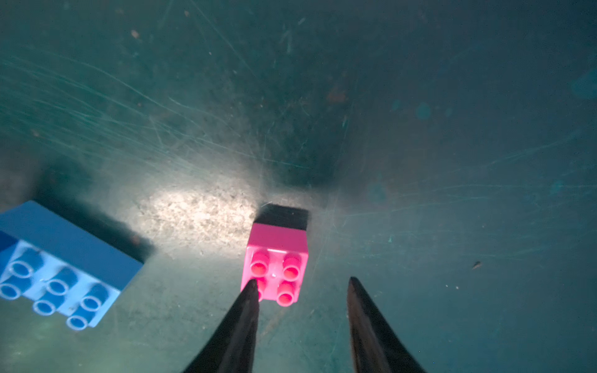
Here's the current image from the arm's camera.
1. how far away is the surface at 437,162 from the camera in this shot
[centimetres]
11.7 centimetres
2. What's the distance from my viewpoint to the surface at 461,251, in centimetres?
13.8 centimetres
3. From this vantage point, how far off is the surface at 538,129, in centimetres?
11.5 centimetres
